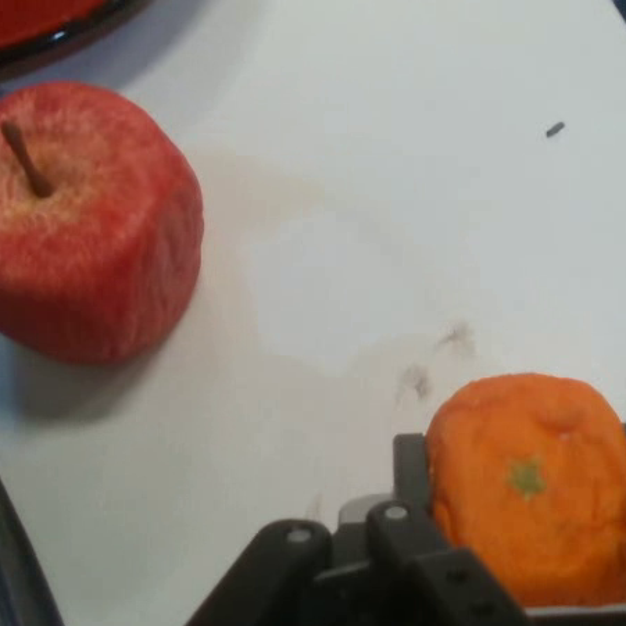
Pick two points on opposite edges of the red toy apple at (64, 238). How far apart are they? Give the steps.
Physical span ≈ 7.6 cm
Edge pixels: (64, 82), (64, 361)
Span in the image = 361 − 82 = 279 px
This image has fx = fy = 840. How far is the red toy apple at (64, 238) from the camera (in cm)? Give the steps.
Depth = focal length × physical span / span in the image = 840 × 7.6 / 279 = 22.9 cm
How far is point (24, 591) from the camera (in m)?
0.209
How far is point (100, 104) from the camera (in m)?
0.223
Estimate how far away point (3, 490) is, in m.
0.225
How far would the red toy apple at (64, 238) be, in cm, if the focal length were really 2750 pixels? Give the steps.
Depth = focal length × physical span / span in the image = 2750 × 7.6 / 279 = 74.9 cm
